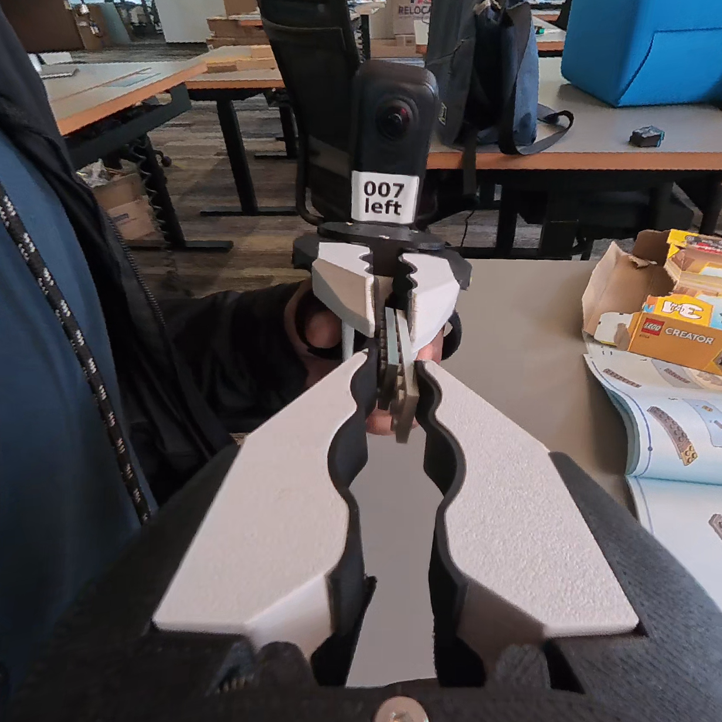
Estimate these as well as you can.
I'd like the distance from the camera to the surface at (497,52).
34.2 inches
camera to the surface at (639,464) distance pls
11.9 inches
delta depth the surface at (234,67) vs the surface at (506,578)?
100.3 inches
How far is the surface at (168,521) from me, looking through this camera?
3.1 inches
